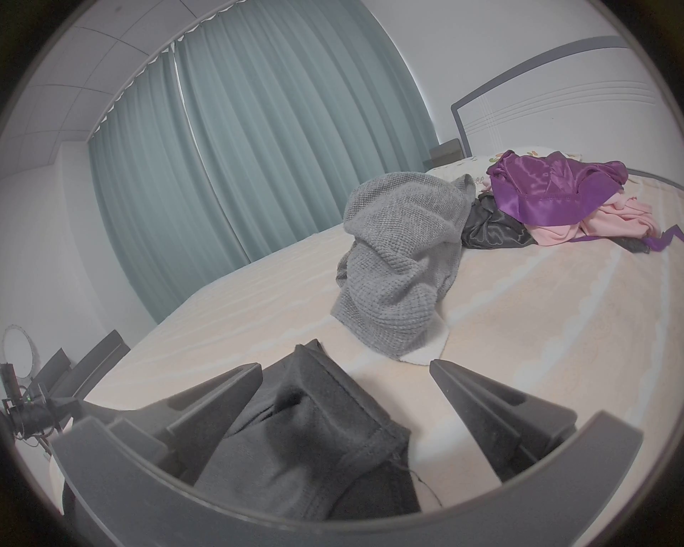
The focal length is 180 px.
In camera coordinates, the point at x=331, y=150 has a depth of 110 centimeters.
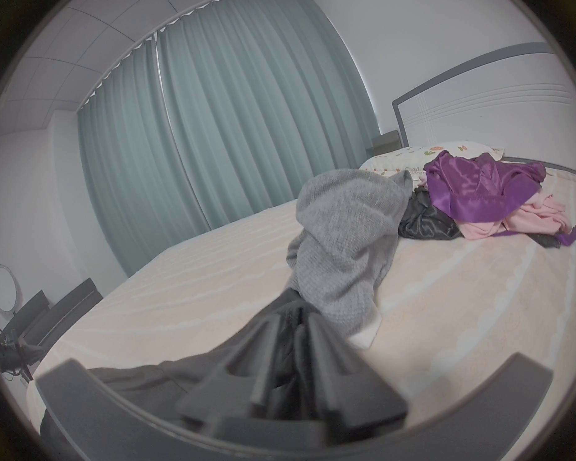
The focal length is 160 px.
In camera coordinates, the point at x=398, y=329 has a depth of 10 centimeters.
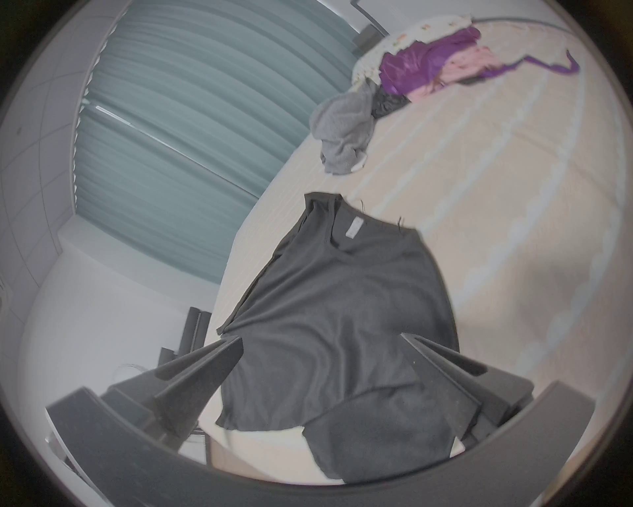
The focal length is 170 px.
In camera coordinates, the point at x=454, y=322 has a depth of 11 centimeters.
